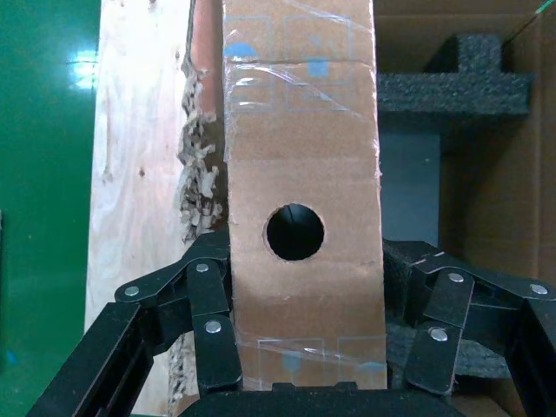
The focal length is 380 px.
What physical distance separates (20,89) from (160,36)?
0.200m

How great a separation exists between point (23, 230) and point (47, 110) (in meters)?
0.157

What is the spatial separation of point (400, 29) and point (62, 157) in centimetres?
41.7

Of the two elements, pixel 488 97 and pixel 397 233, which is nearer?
pixel 488 97

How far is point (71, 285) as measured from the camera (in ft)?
1.556

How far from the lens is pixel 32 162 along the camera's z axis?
471mm

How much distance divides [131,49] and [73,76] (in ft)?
0.290

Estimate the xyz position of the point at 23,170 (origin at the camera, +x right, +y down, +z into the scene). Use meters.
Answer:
(-0.325, -0.048, 0.472)

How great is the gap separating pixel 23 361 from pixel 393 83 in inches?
22.21

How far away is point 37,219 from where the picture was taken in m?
0.473

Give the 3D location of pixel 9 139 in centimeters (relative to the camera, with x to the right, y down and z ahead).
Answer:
(-34.4, -8.9, 47.3)

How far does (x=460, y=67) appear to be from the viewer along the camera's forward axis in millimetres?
366

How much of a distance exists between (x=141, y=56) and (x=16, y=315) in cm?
37.2

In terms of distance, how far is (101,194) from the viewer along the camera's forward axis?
448mm

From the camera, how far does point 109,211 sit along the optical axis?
0.447 metres

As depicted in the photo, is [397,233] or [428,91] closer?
[428,91]

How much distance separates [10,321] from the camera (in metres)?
0.484

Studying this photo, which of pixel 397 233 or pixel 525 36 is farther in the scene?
pixel 397 233

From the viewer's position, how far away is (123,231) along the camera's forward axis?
0.444 metres

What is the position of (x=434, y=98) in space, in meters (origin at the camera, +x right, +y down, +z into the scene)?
(0.147, -0.103, 0.357)

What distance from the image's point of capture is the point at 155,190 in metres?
0.437
